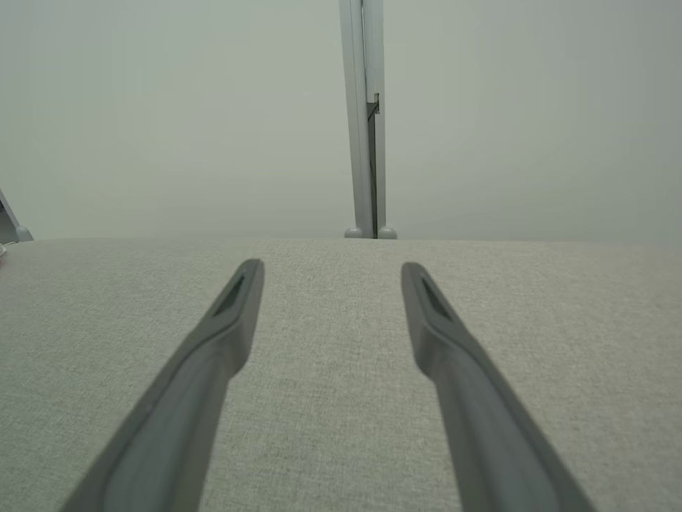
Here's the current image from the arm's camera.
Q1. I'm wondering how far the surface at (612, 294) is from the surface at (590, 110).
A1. Just about 39.7cm.

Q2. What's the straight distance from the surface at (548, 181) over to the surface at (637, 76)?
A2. Looks like 19.2cm.

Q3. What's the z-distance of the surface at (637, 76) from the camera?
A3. That's 50.7cm.

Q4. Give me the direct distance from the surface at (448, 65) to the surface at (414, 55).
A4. Close to 5.7cm.

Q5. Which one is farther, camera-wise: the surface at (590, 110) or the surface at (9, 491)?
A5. That's the surface at (590, 110).

